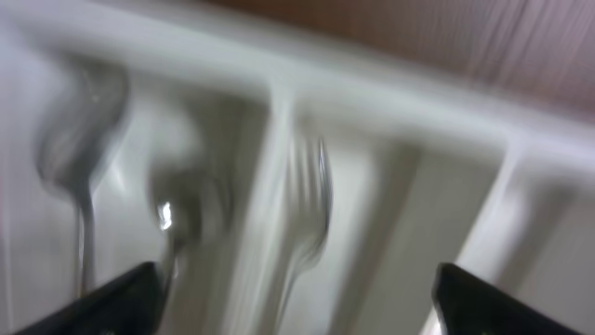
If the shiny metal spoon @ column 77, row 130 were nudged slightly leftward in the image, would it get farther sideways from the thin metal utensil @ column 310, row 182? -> yes
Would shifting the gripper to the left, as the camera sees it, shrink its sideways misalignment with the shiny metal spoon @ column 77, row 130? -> yes
